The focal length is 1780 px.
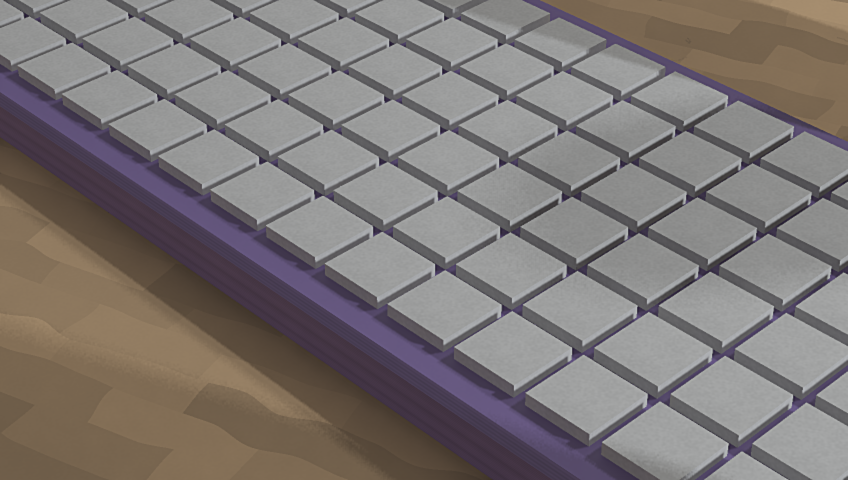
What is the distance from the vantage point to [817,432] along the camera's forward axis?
322 millimetres

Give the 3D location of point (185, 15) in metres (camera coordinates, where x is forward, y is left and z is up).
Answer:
(0.453, 0.061, 0.057)

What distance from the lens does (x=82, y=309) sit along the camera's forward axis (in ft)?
1.253

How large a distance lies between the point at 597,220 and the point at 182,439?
0.099m

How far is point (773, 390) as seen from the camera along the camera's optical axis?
0.331m

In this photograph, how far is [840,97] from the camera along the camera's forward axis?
44.9 cm

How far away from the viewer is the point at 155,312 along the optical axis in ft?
1.249

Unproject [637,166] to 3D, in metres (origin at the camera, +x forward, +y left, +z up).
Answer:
(0.399, -0.048, 0.016)

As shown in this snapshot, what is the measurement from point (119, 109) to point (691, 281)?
0.141 m

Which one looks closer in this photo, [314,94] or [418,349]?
[418,349]

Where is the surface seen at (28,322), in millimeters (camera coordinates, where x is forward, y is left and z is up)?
(378, 84, -18)

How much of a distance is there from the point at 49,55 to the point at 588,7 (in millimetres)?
148

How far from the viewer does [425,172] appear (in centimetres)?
39.3

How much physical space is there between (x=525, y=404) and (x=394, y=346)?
3.0 centimetres

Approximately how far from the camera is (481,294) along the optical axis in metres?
0.356

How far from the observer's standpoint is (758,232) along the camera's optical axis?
0.378 meters

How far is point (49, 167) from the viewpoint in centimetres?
42.1

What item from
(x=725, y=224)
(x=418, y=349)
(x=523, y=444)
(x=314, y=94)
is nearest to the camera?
(x=523, y=444)

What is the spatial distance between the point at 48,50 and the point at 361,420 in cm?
14.7

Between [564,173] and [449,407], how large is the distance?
77 mm

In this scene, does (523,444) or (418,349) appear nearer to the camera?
(523,444)

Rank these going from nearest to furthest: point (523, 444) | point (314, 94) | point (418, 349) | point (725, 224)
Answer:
point (523, 444) → point (418, 349) → point (725, 224) → point (314, 94)

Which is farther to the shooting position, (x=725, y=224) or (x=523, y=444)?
(x=725, y=224)
